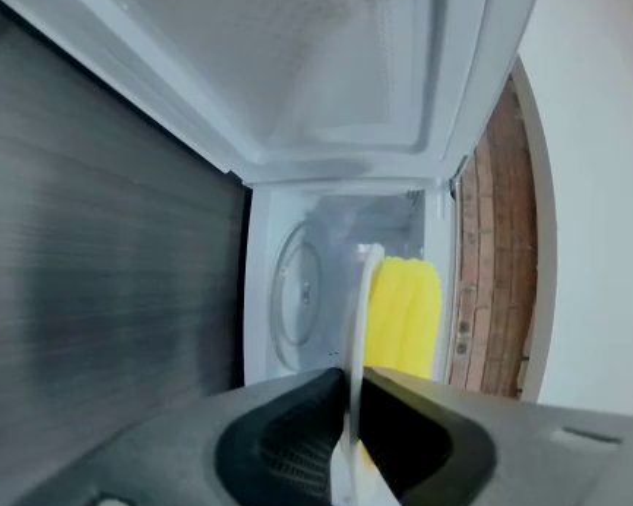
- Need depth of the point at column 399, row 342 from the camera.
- The depth is 11.5 centimeters.
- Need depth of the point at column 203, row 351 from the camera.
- The depth is 22.2 centimeters.
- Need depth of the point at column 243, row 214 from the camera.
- The depth is 28.3 centimeters.
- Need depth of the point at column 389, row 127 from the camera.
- The depth is 14.8 centimeters.
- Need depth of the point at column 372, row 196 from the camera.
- The depth is 25.2 centimeters.
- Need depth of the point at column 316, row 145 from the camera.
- The depth is 18.5 centimeters.
